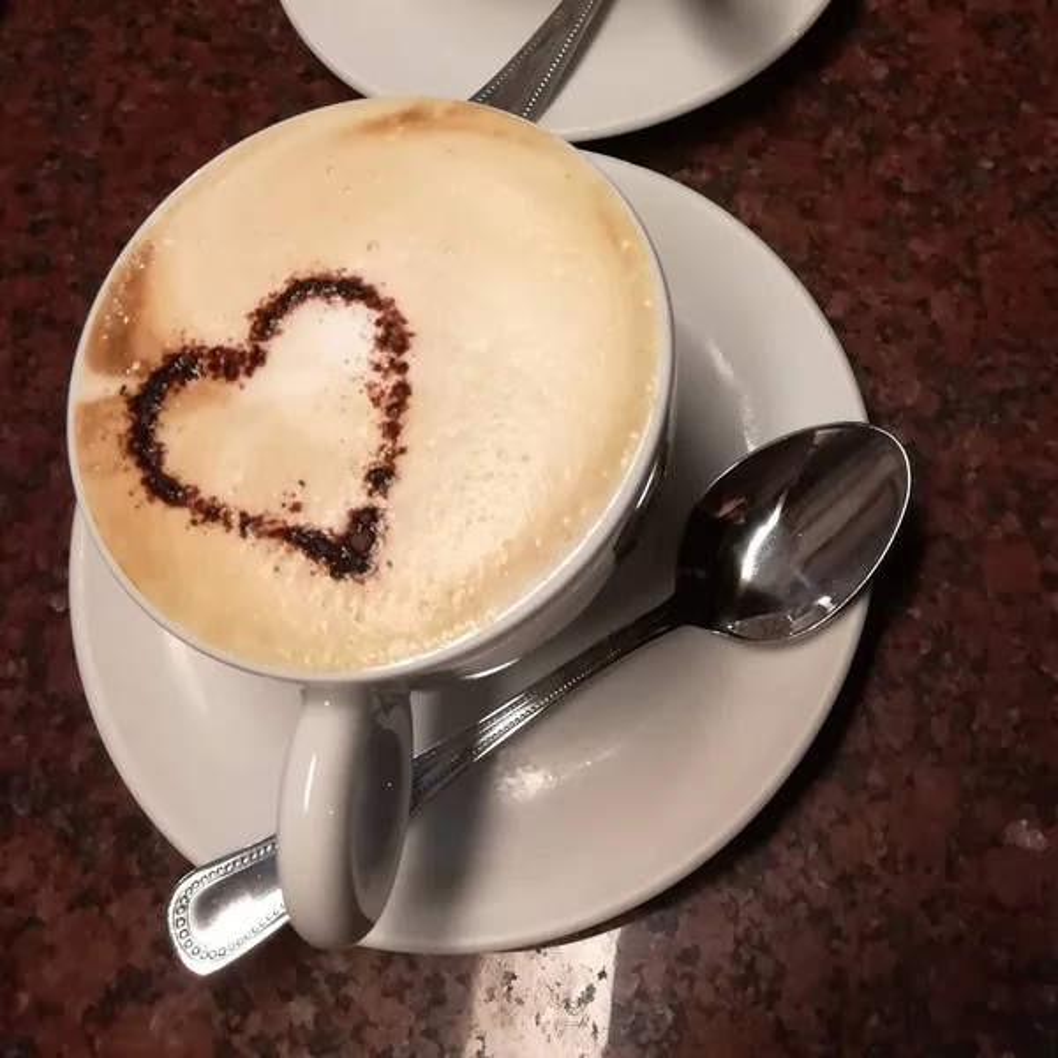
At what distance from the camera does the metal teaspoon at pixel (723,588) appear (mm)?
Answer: 291 mm
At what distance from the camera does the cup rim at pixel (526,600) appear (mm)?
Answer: 246 mm
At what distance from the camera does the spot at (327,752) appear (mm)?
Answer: 236 mm
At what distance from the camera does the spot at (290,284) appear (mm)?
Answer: 266 mm
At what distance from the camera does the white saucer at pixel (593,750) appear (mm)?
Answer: 287 mm
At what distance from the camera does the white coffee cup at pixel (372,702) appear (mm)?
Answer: 248 mm
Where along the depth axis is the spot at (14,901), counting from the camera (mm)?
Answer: 310 mm
